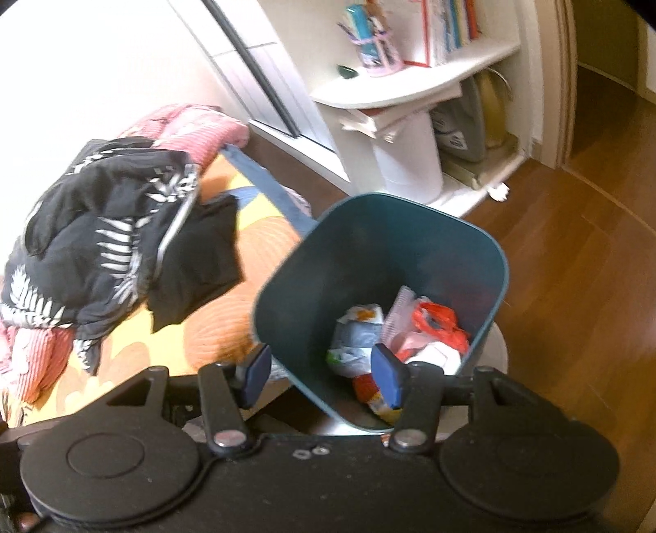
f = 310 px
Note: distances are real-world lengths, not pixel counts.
### What distance is there between the point at (380, 213) and the point at (506, 105)?
The direct distance between the point at (380, 213) and the point at (506, 105) works out to 29.2 inches.

### What distance is there between the point at (77, 386) and the point at (148, 329)?
The direct distance between the point at (77, 386) and the point at (148, 329) works out to 12.5 inches.

### What distance is there between the point at (85, 365) and the point at (334, 55)?
The direct distance between the point at (85, 365) and the point at (334, 55) works out to 37.4 inches.

### Let me know the depth of the point at (77, 386).
Seen from the camera, the point at (77, 386) lies at a depth of 20.8 inches.

